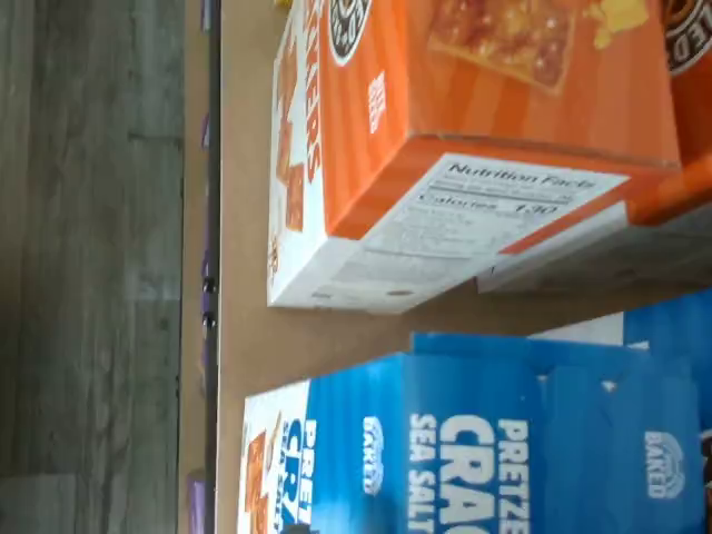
[INFO] proximity winner the spot at pixel (545, 164) vs the spot at pixel (158, 69): The spot at pixel (545, 164).
[INFO] the spot at pixel (261, 236) camera range: 34.8 centimeters.
[INFO] the spot at pixel (368, 398) distance from lens: 14.8 centimeters.
[INFO] more distant of the spot at pixel (125, 108) / the spot at pixel (456, 424): The spot at pixel (125, 108).
[INFO] distance from camera to the spot at pixel (90, 42): 109.9 centimeters.
